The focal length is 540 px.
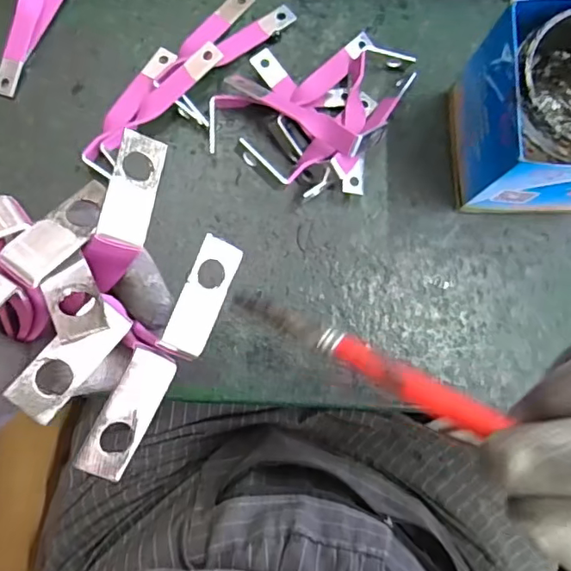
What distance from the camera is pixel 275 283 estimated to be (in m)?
0.359

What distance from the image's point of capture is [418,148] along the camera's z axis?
37.8 cm

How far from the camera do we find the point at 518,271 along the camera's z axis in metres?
0.373

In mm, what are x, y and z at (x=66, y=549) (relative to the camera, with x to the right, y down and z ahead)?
(-178, 214, 436)

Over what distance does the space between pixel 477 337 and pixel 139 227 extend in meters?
0.268

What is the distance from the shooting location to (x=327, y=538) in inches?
14.37

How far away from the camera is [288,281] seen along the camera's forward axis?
359 mm

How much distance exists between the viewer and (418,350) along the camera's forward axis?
0.361 meters

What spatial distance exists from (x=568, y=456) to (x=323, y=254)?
225 millimetres

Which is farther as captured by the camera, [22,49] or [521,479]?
[22,49]

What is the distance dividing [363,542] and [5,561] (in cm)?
34.4

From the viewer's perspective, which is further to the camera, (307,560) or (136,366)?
(307,560)

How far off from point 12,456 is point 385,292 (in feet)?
1.261

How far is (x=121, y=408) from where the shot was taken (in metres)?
0.164

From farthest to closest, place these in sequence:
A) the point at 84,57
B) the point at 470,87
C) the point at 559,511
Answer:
the point at 84,57, the point at 470,87, the point at 559,511

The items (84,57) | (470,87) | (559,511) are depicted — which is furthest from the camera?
(84,57)

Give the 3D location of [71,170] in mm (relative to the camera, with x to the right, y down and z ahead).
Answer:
(-148, -79, 362)

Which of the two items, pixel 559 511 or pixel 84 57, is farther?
pixel 84 57

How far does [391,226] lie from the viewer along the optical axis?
0.369 metres

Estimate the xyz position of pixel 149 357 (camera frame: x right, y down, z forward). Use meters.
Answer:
(-0.043, 0.023, 0.169)

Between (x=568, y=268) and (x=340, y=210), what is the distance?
0.163 meters

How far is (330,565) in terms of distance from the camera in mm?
353

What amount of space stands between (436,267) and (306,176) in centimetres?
10.8
